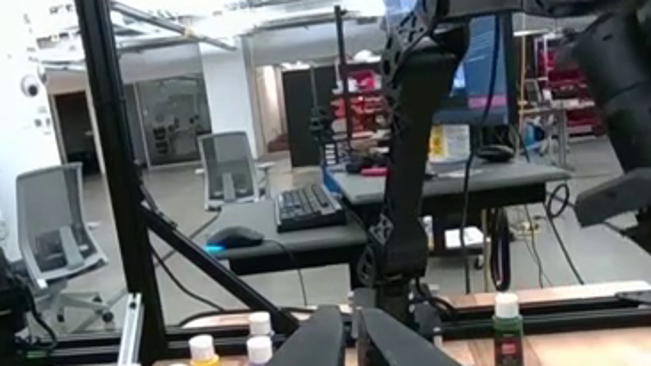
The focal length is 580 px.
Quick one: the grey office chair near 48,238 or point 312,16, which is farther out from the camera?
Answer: I think point 312,16.
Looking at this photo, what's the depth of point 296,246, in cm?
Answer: Point 296,246 sits about 121 cm away.
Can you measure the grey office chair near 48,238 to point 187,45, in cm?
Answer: Estimated: 254 cm.
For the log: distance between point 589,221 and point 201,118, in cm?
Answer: That's roughly 514 cm.
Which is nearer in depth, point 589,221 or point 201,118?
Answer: Point 589,221 is the nearer one.
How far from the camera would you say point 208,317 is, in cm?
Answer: It's roughly 99 cm from the lens.
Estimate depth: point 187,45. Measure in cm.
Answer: Point 187,45 sits about 524 cm away.
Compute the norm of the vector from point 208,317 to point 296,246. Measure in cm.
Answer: It comes to 28 cm.
